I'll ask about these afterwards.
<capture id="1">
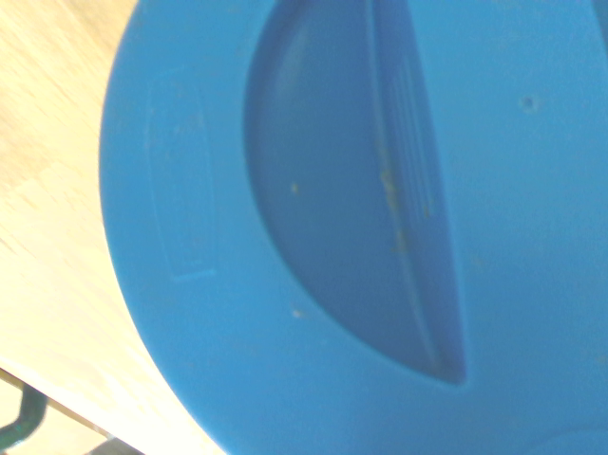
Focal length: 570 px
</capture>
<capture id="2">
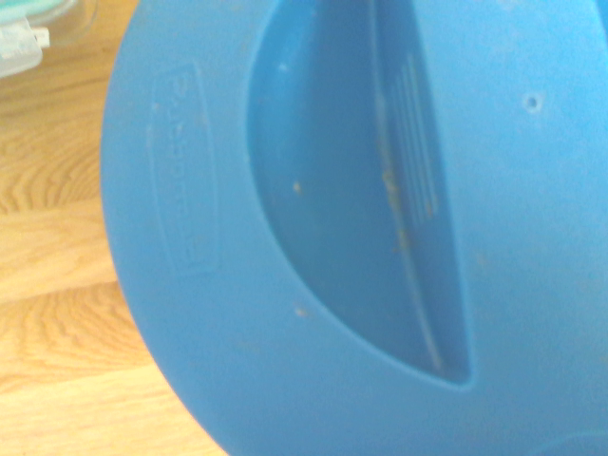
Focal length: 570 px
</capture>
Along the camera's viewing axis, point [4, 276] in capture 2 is 0.330 m out.
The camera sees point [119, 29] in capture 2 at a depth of 0.362 m.
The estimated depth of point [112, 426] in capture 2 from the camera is 0.315 m.
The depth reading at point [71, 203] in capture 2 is 0.340 m.
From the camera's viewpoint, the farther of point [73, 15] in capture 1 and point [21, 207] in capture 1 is point [21, 207] in capture 1.
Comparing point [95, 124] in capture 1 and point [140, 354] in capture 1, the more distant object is point [140, 354] in capture 1.
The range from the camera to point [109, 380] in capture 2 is 0.319 m.
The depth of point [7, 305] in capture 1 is 0.399 m.
